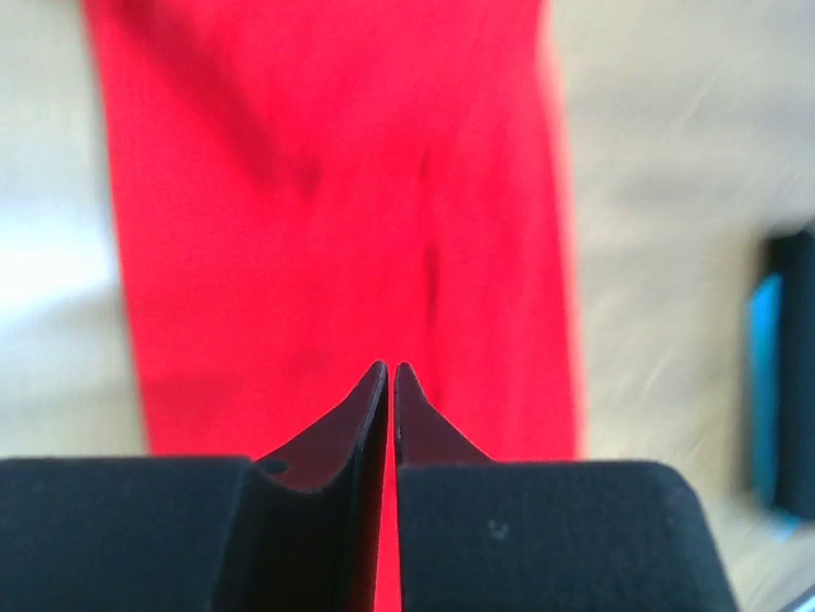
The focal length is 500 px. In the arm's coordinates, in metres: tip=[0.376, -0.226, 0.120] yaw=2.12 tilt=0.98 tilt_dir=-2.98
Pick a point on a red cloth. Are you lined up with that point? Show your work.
Red cloth: pixel (340, 200)
Going straight down, the gripper lands at: (292, 352)
Gap right in the picture: about 0.023 m
Gap up in the picture: about 0.075 m
Picture right, in the arm's axes = (cos(yaw), sin(yaw)) = (cos(2.12), sin(2.12)) = (-0.522, 0.853)
Picture up, in the arm's axes = (-sin(yaw), cos(yaw)) = (-0.853, -0.522)
Move = gap right * picture right + gap up * picture up = 0.023 * (-0.522, 0.853) + 0.075 * (-0.853, -0.522) = (-0.076, -0.020) m
New position = tip + move = (0.376, -0.226) + (-0.076, -0.020) = (0.300, -0.246) m
Length of the move = sqrt((-0.076)^2 + (-0.020)^2) = 0.079 m
Lined up (within 0.02 m)? 0.079 >= 0.02, so no
